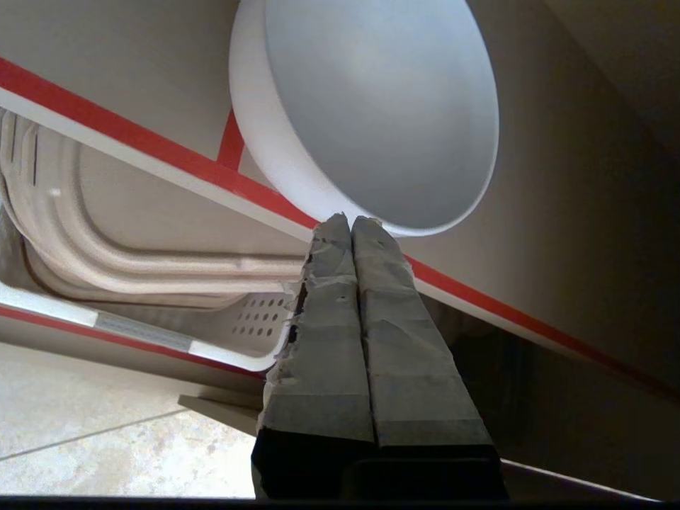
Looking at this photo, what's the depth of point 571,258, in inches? 14.1 in
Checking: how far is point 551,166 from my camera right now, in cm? 35.0 cm
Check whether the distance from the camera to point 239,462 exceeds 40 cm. yes
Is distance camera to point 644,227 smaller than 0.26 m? no
